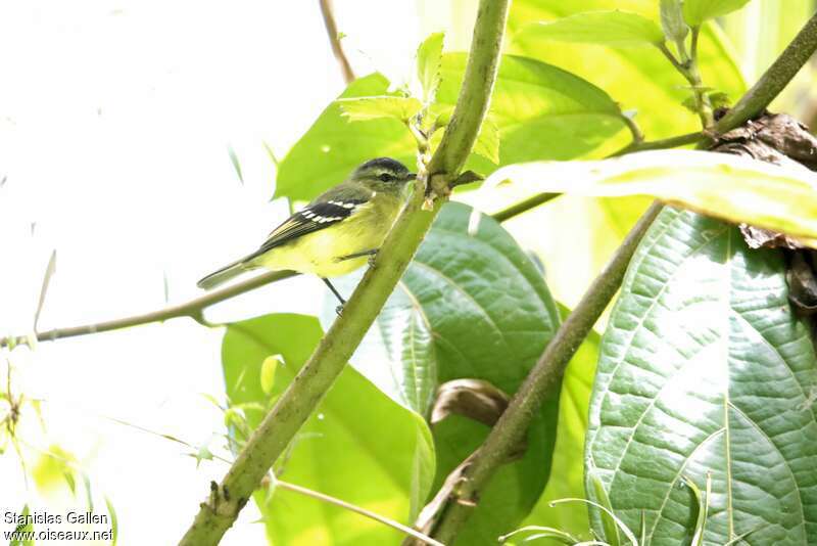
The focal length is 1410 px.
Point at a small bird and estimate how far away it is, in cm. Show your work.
Position in the image: (331, 227)
Endpoints: (204, 288), (415, 176)
Size in the image = √((415 - 204)² + (288 - 176)²) = 239 px
Actual size ≈ 11.0 cm
Distance from the camera = focal length · actual size / size in the image = 1410 · 11.0 / 239 = 64.9 cm
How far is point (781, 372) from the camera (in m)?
0.43
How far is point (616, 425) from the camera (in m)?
0.42
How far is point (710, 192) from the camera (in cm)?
31.7
